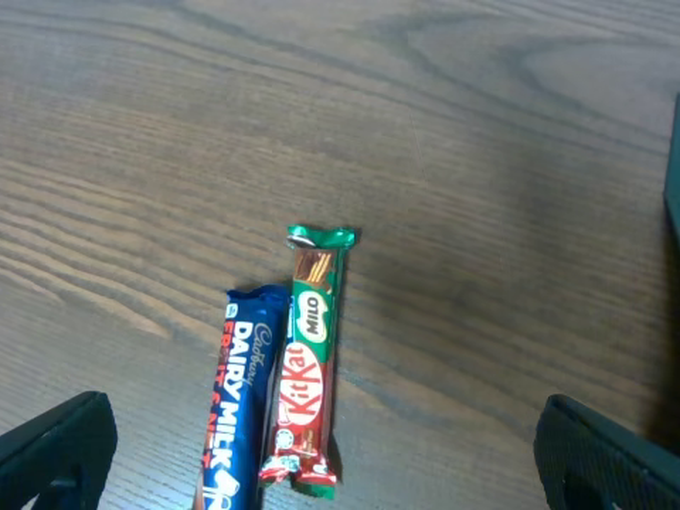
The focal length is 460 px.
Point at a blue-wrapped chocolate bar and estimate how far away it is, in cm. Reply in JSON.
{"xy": [258, 306], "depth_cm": 25.1}
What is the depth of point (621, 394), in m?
0.240
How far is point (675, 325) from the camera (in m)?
0.249
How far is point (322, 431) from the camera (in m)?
0.232
